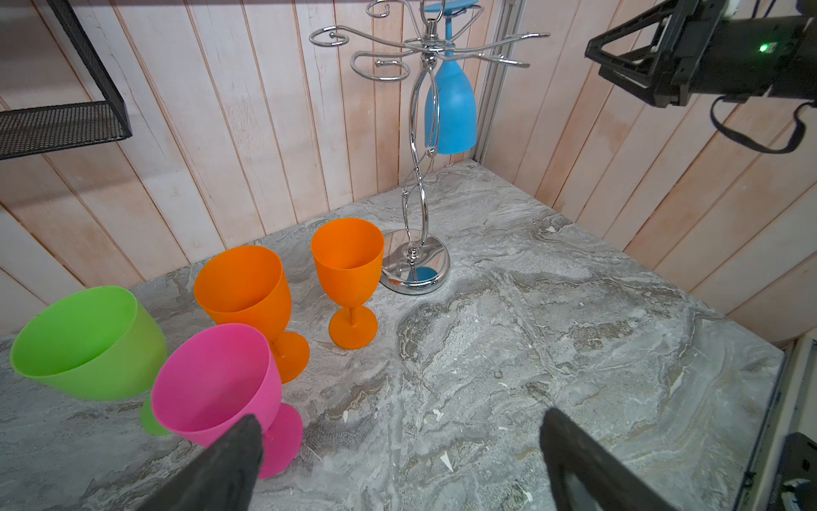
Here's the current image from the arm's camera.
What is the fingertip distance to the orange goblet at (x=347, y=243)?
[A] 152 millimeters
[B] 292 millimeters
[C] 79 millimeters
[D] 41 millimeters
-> B
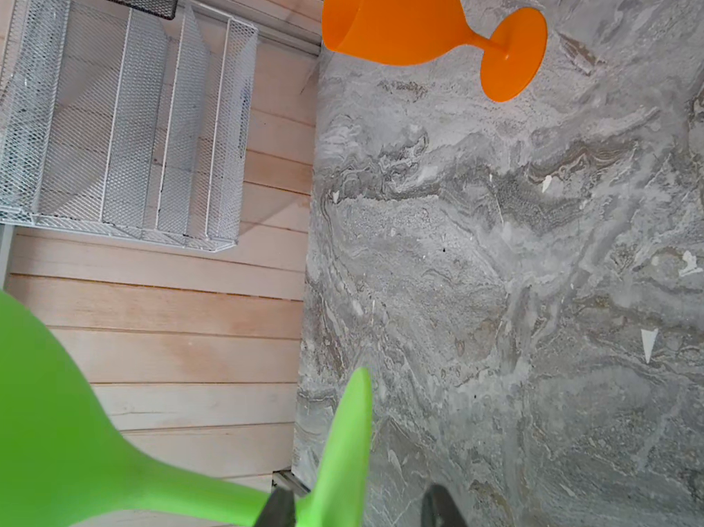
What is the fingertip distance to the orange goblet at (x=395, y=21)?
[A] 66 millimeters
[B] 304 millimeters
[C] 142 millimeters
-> B
